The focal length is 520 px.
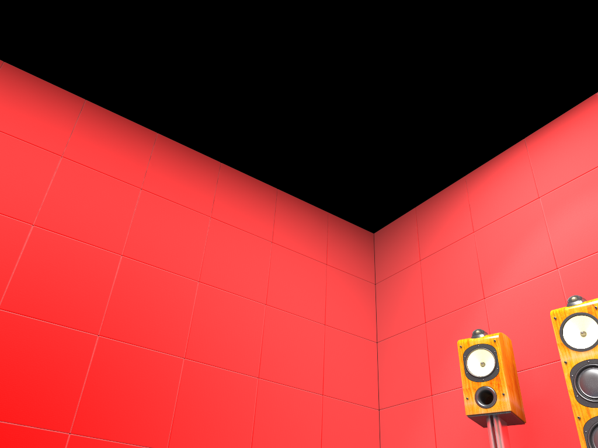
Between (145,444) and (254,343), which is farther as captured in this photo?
(254,343)

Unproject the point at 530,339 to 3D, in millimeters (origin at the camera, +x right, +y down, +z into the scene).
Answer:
(1288, 641, 2880)

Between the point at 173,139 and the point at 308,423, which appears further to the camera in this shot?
the point at 173,139

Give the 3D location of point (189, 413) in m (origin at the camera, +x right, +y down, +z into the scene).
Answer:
(-0.61, 1.05, 2.87)

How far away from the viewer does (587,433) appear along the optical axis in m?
1.92

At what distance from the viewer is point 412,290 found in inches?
151

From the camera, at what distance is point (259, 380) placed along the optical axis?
3217 mm

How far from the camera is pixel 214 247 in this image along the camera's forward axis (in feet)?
11.4

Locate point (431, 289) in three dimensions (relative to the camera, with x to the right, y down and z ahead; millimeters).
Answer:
(940, 461, 3665)

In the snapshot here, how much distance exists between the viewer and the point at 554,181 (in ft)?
10.3

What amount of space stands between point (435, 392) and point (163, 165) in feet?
7.65

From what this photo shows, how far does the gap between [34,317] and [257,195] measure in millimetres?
1782

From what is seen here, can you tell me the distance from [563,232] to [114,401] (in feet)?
8.61

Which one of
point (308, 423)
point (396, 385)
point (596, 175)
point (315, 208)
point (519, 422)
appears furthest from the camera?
point (315, 208)

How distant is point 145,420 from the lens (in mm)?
2720

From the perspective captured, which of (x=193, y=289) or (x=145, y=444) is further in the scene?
(x=193, y=289)

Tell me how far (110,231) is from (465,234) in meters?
2.33

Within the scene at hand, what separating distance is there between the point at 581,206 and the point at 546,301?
570mm

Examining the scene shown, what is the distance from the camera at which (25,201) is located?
113 inches

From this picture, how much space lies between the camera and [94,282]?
2891 mm

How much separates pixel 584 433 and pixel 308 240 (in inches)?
94.5

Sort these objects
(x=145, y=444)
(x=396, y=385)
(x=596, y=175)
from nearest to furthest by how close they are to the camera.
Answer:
(x=145, y=444)
(x=596, y=175)
(x=396, y=385)

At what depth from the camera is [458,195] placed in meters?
3.79
